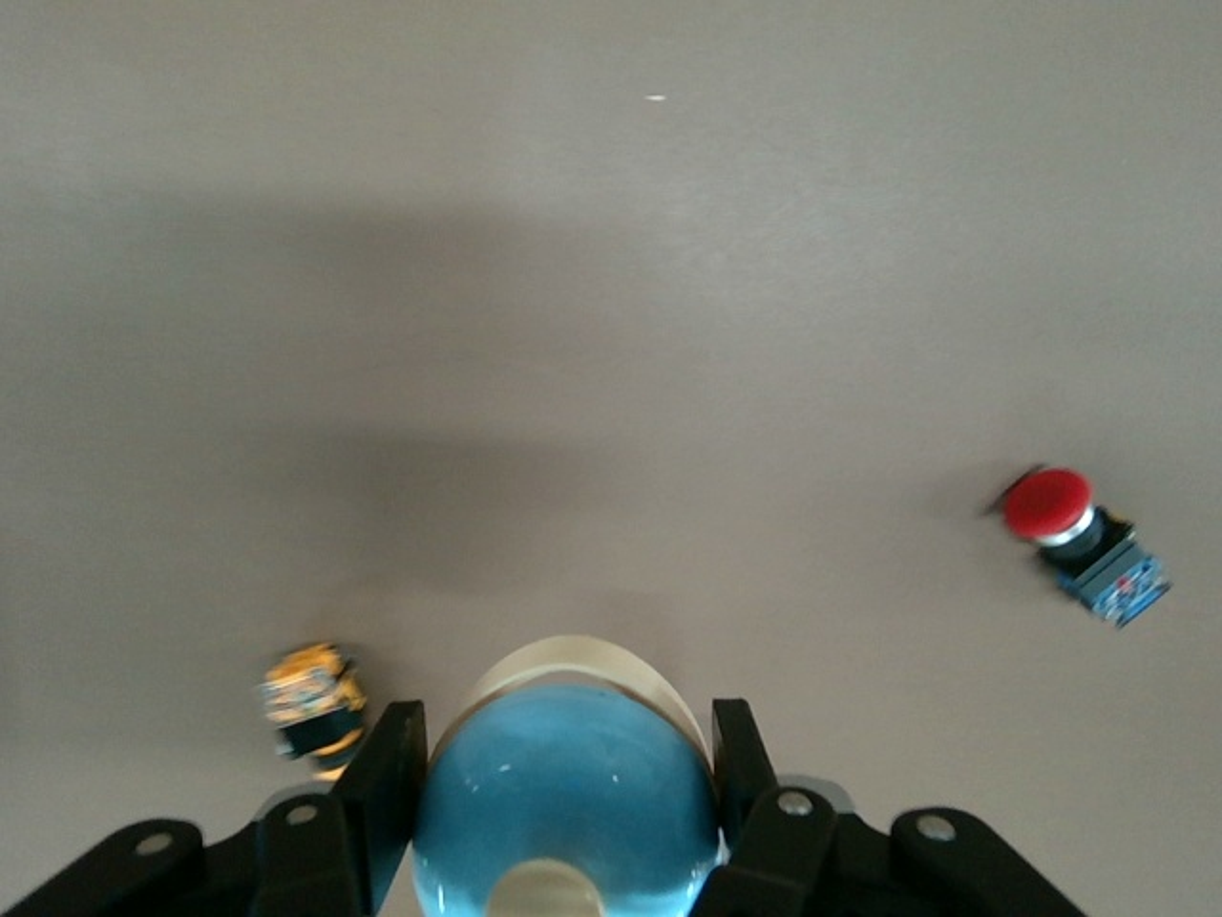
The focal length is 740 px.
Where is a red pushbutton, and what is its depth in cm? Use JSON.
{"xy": [1074, 535], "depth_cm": 33.2}
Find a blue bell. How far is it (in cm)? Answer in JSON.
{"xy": [566, 801], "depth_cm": 12.3}
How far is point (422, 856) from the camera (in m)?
0.13
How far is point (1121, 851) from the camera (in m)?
0.43
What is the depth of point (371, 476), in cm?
33.8
